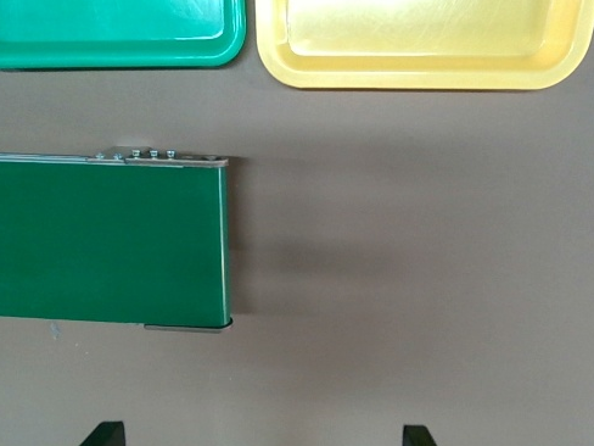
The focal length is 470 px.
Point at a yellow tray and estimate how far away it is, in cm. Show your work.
Pixel: (334, 28)
Edge pixels: (257, 29), (592, 29)
Size in pixels = 592 - 257 = 335 px
True size: about 26.6 cm
Depth = focal length * true size / size in pixels = 470 * 26.6 / 335 = 37.3 cm
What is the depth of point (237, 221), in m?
0.471
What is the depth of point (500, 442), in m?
0.569
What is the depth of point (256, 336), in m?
0.524
